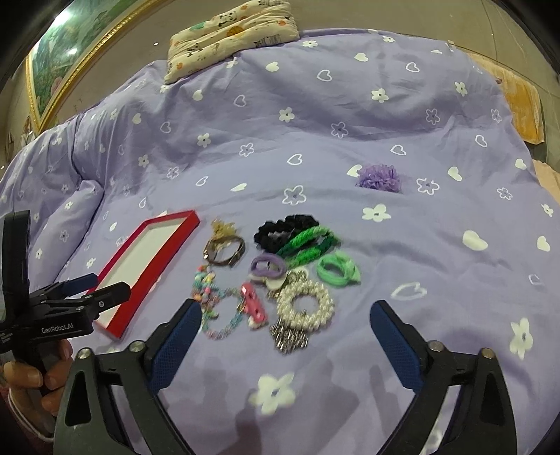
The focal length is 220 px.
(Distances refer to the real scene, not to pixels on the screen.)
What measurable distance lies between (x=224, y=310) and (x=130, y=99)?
2.458ft

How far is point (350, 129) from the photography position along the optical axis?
0.45 meters

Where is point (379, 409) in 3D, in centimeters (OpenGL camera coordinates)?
(7.1, -12.6, -11.2)

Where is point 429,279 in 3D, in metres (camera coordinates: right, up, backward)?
(0.155, -0.042, -0.192)

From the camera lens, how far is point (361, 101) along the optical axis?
16.02 inches

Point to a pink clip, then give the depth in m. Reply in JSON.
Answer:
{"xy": [253, 306], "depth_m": 0.227}

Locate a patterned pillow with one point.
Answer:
(228, 32)

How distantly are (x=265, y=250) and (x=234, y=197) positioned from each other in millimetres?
176

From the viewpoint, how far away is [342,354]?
0.15 metres

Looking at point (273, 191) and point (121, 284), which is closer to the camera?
point (121, 284)

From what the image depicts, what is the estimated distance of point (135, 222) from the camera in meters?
0.52

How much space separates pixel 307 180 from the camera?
40.5 cm

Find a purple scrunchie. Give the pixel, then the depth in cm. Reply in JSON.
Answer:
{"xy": [380, 178], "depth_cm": 31.2}

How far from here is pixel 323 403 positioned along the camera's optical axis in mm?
127

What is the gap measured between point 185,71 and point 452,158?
785 mm

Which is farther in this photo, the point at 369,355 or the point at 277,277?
the point at 277,277

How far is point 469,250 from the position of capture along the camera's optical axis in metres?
0.19

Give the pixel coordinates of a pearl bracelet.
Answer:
(305,305)

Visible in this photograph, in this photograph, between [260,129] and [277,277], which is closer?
[277,277]

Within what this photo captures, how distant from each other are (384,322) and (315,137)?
487 mm

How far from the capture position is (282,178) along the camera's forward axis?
428 millimetres
